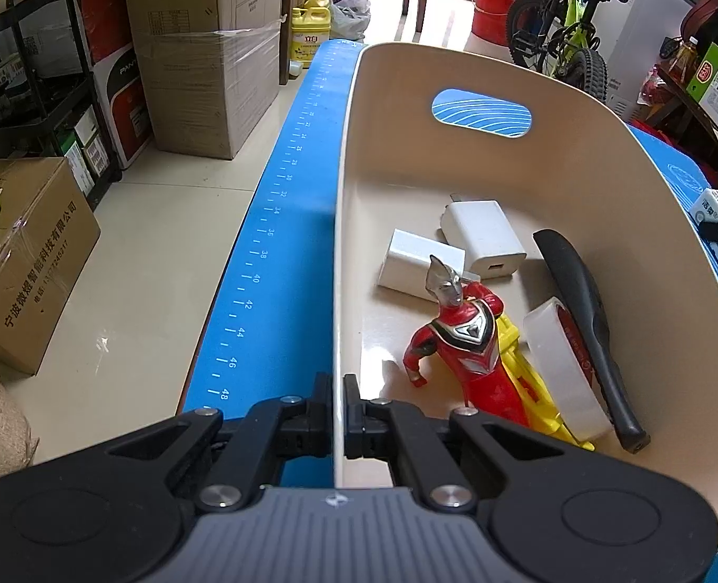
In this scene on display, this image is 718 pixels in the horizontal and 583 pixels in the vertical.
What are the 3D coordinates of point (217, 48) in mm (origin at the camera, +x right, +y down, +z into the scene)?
(-297, -522, 686)

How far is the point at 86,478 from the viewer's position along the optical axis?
0.175 ft

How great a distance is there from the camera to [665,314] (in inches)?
7.10

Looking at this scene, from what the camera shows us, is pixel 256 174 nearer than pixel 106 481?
No

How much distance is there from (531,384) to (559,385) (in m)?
0.020

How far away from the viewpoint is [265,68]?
965 mm

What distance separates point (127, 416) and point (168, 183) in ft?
1.934

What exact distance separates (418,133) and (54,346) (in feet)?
2.569

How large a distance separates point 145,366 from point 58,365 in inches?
8.07

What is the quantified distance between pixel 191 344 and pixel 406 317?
56.2 centimetres

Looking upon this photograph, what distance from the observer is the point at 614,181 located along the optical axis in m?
0.232

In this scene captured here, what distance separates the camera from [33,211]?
52.6cm

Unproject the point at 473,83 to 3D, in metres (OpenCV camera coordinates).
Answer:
(0.083, -0.146, 0.241)

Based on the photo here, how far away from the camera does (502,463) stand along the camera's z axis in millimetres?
66

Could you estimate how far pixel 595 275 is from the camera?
9.98 inches

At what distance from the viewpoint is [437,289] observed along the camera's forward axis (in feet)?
0.582

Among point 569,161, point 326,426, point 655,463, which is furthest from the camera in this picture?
point 569,161

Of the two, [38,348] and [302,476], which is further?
[38,348]

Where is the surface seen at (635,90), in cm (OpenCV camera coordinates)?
(109.3, -77.5, 109.9)

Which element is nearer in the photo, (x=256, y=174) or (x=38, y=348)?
(x=38, y=348)

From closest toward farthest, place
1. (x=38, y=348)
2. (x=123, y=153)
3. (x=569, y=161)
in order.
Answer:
1. (x=569, y=161)
2. (x=38, y=348)
3. (x=123, y=153)

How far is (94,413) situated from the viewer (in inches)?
22.58

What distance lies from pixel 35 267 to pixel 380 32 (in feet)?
5.722
